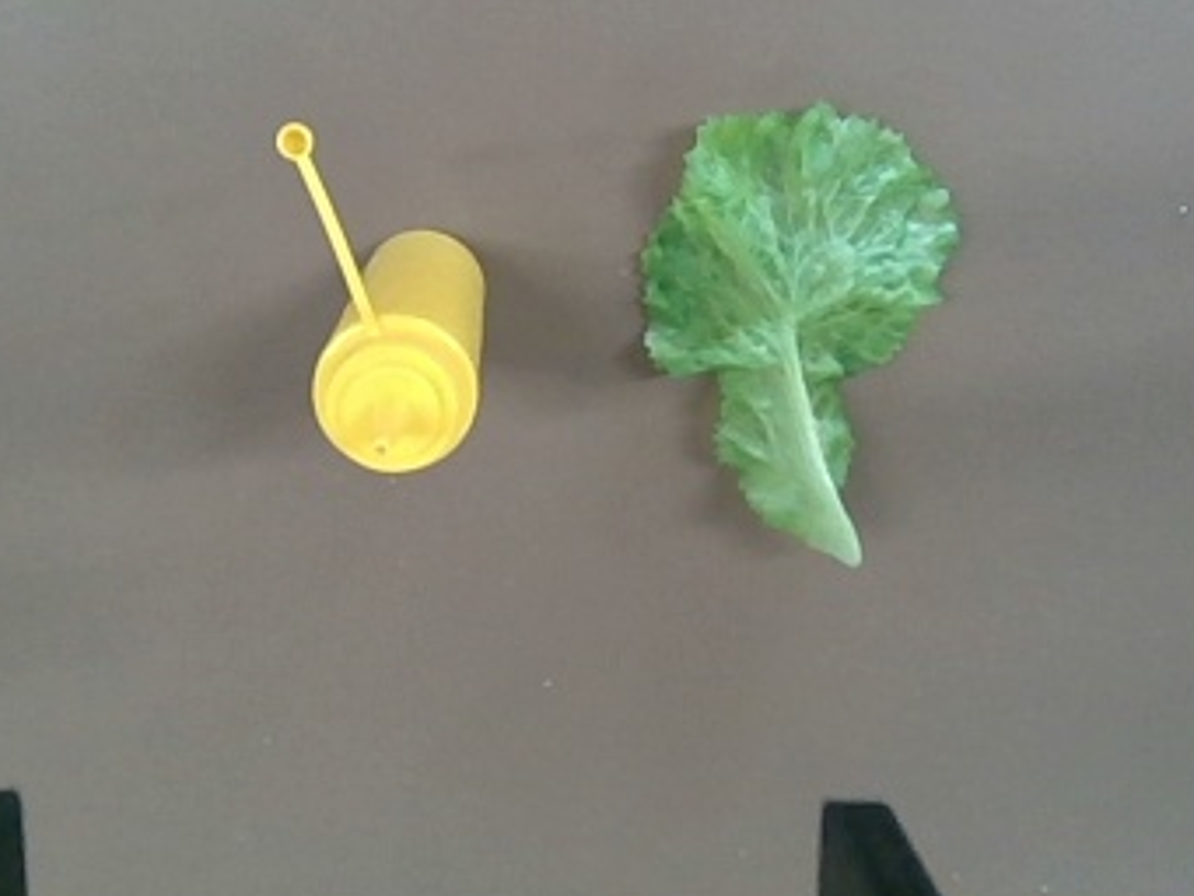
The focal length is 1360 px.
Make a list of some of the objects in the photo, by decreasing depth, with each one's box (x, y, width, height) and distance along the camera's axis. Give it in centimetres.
green lettuce leaf: [641, 105, 315, 462]; 50.4 cm
yellow bubble wand bottle: [277, 122, 206, 350]; 37.5 cm

